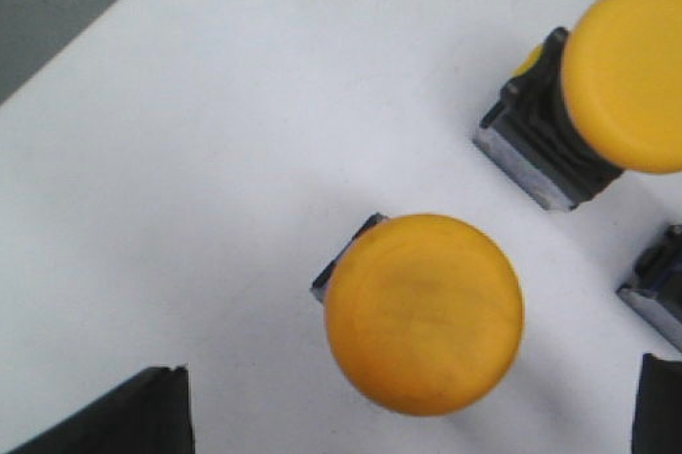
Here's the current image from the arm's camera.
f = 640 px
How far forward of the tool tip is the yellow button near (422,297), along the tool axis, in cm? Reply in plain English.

Measured along the approach axis, the fingertips are short of the yellow button near (422,297) by 1.2cm.

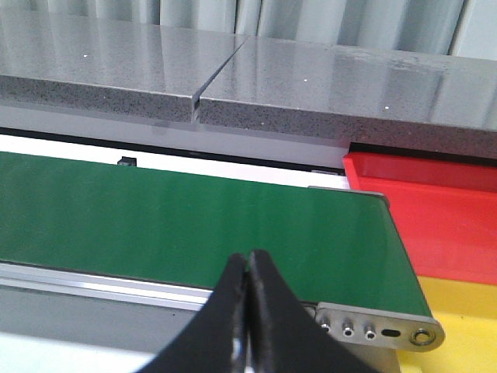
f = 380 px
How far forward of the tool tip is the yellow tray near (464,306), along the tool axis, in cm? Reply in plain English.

Measured along the approach axis, the fingertips are short of the yellow tray near (464,306) by 16.9cm.

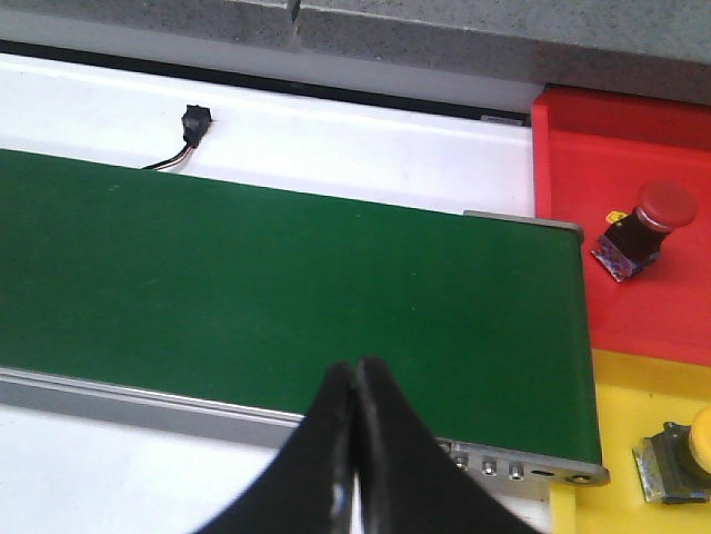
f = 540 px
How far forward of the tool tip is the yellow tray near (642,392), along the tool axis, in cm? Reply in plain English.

Measured along the approach axis, the fingertips are short of the yellow tray near (642,392) by 21.0cm.

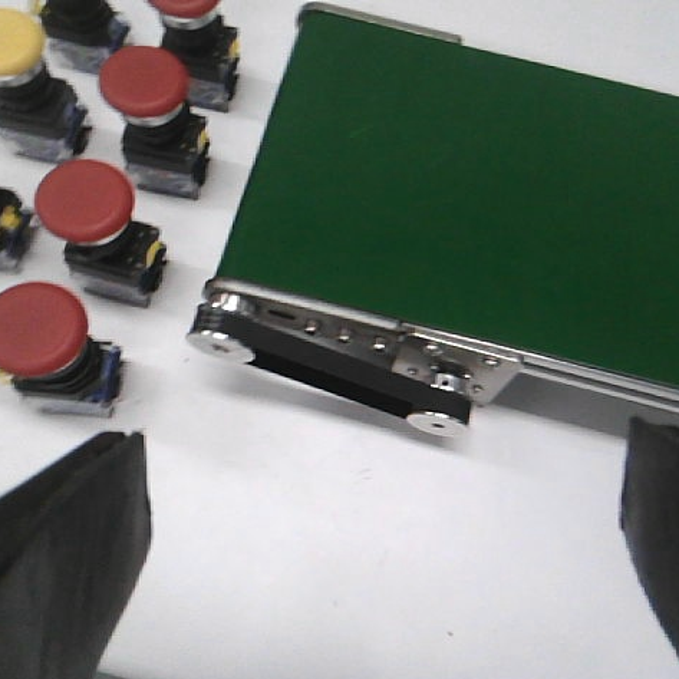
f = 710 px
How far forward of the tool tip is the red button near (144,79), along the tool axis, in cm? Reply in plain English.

Measured along the approach axis, the fingertips are short of the red button near (144,79) by 23.3cm.

